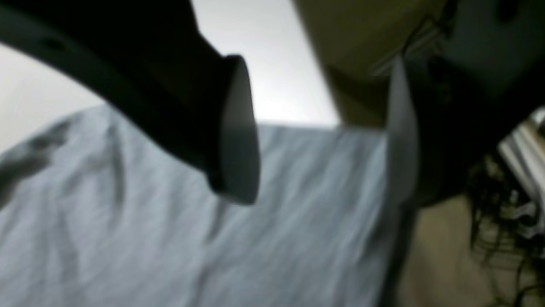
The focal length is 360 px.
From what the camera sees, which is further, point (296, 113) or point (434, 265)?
point (434, 265)

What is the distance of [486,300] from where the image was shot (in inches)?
26.59

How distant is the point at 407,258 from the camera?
0.390 ft

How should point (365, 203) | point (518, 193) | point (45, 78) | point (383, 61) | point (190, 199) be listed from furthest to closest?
point (383, 61)
point (518, 193)
point (45, 78)
point (190, 199)
point (365, 203)

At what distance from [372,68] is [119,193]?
839 mm

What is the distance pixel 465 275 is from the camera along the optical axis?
71.8 centimetres

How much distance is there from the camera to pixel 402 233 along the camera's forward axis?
12.2 centimetres

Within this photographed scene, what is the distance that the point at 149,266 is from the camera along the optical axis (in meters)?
0.208

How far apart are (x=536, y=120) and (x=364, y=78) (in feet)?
1.410

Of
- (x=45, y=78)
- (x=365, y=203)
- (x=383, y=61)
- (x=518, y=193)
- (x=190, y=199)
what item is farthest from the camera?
(x=383, y=61)

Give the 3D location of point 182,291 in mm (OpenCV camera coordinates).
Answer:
(-43, 67, 188)

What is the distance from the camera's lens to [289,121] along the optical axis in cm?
17.5

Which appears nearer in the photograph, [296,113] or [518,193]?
[296,113]

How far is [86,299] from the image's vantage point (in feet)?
0.772

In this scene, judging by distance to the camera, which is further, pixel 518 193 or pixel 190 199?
pixel 518 193

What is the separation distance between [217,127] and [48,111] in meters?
0.371

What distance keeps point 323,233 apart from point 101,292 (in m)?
0.151

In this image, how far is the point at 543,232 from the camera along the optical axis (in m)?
0.622

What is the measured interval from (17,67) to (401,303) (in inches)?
21.65

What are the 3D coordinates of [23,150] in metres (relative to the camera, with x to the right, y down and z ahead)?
(-0.208, -0.003, 0.345)

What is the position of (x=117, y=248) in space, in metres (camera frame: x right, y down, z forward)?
(-0.089, 0.055, 0.229)

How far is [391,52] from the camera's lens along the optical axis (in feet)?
3.030

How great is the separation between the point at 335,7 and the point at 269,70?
99.2cm
